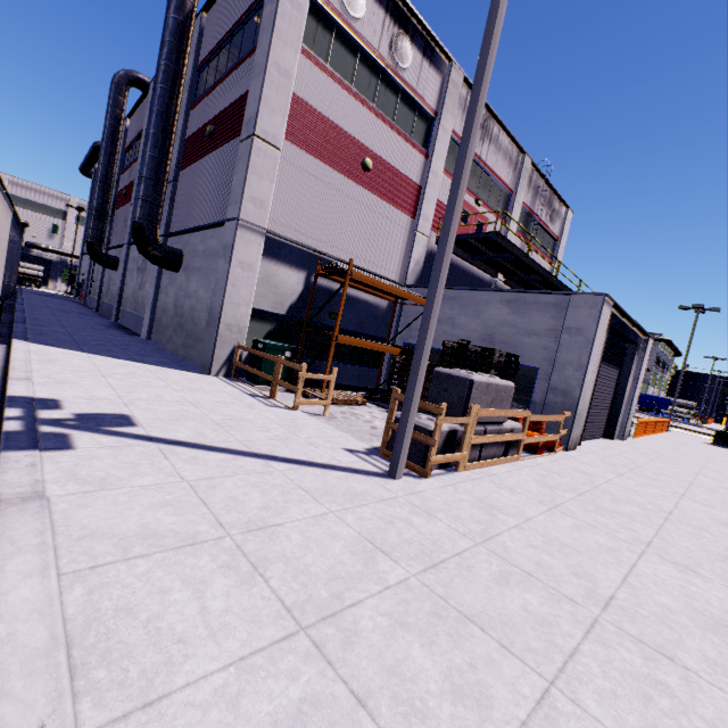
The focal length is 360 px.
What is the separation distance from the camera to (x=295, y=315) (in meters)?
13.3

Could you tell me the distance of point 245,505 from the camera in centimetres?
405

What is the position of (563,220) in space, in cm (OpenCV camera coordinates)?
(1498, -1080, 2731)

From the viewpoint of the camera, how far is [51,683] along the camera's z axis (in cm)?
186

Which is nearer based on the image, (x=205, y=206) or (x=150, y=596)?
(x=150, y=596)

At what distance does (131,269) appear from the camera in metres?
21.9

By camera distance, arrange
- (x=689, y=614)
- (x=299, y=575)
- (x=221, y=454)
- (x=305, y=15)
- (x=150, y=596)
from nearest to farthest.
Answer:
(x=150, y=596) → (x=299, y=575) → (x=689, y=614) → (x=221, y=454) → (x=305, y=15)

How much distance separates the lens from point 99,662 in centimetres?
204

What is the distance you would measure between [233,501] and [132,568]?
1.35m

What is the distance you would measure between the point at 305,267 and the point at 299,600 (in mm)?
11785

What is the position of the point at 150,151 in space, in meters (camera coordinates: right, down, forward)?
(-8.02, -7.98, 13.70)

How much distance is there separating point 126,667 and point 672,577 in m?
5.76

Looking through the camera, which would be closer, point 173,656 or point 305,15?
point 173,656

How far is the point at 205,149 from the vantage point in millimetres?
14523

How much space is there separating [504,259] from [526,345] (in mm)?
8404

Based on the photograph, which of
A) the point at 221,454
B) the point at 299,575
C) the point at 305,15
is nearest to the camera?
the point at 299,575

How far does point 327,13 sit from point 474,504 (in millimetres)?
15461

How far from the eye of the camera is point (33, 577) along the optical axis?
8.15 feet

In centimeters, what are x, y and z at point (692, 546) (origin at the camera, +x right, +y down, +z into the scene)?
(507, 282, 562)

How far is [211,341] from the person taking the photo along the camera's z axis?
1153 centimetres

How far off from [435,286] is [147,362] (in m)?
9.91

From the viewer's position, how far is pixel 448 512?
5000 millimetres

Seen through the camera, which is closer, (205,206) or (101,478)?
(101,478)
